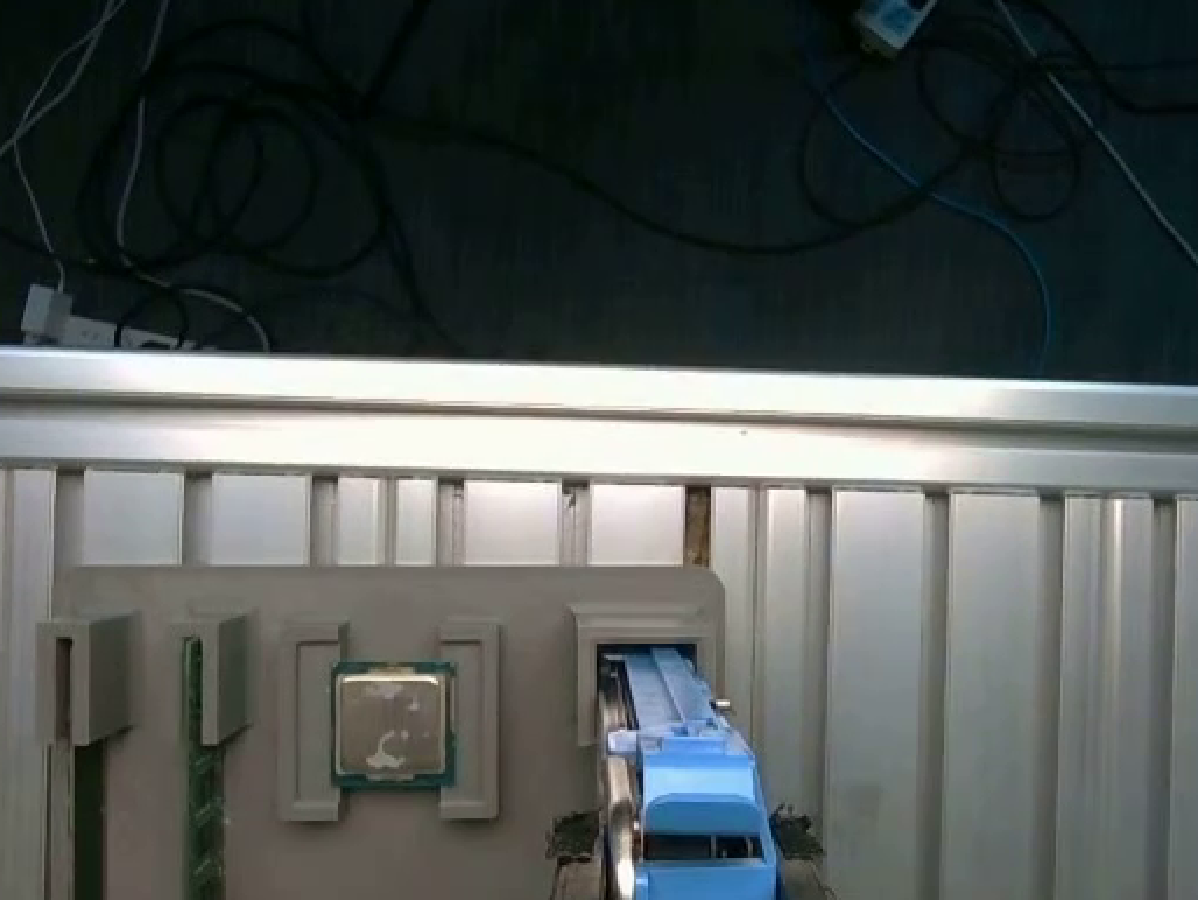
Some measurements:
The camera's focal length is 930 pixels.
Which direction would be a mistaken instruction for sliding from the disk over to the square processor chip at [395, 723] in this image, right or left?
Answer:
right
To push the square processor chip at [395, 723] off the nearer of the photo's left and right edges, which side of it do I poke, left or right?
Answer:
right
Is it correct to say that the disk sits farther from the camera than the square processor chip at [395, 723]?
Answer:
no
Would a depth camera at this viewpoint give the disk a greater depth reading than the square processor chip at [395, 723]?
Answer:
no
